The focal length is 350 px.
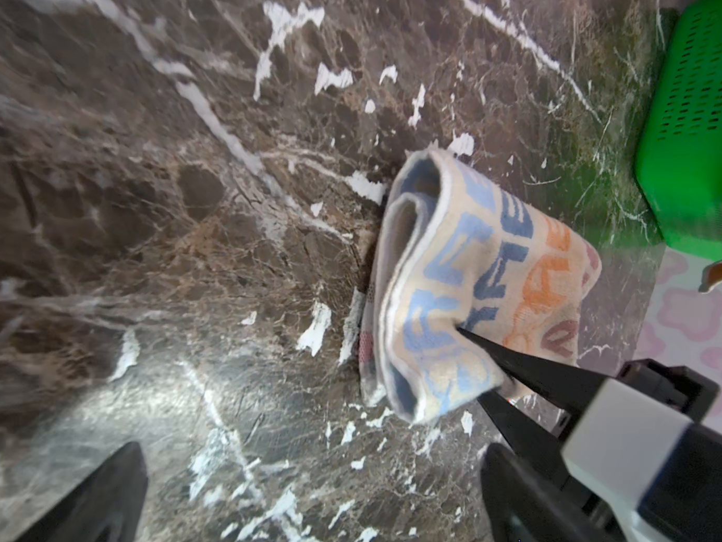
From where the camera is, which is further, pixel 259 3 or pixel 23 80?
pixel 259 3

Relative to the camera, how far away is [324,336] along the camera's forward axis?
0.169 meters

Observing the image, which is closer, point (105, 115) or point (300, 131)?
point (105, 115)

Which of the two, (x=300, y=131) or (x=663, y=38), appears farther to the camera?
(x=663, y=38)

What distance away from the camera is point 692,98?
0.408 meters

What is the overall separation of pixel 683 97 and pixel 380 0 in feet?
1.365

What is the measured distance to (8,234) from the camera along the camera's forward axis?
0.081 m

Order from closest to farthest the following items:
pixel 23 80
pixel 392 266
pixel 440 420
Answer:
pixel 23 80 < pixel 392 266 < pixel 440 420

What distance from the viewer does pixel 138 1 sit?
0.301 feet

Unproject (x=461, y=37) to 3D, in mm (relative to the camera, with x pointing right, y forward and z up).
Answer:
(52, 196, 118)

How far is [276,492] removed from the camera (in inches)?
6.56

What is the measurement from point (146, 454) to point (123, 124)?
0.107 m

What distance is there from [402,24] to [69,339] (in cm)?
18.1

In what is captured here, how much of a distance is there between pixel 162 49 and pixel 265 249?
71mm

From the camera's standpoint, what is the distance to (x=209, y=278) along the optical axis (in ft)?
0.403

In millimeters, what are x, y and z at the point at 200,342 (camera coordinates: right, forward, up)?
(-61, 125, -25)

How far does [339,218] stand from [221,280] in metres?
0.061

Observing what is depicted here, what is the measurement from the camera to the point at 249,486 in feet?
0.507

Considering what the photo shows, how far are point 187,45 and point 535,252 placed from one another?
22.7 cm

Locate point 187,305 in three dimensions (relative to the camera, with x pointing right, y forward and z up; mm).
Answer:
(-63, 119, -12)

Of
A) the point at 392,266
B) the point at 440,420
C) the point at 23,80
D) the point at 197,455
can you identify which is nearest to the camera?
the point at 23,80

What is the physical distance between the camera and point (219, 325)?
0.129m

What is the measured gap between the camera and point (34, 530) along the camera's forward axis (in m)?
0.058
